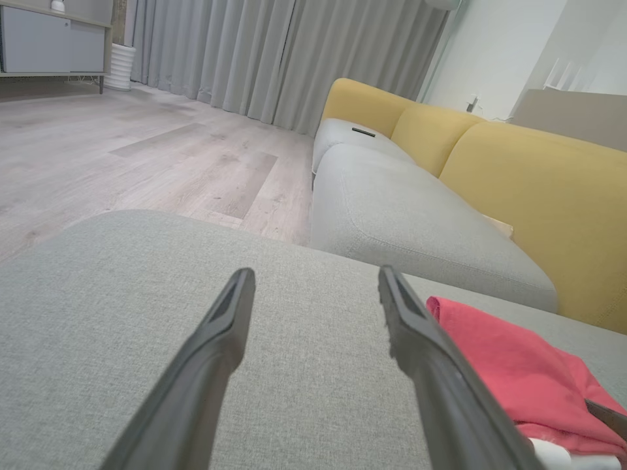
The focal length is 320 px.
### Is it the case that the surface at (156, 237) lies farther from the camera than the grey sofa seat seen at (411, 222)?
No

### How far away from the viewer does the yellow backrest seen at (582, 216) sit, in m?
0.792

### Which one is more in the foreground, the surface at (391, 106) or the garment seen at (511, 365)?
garment seen at (511, 365)

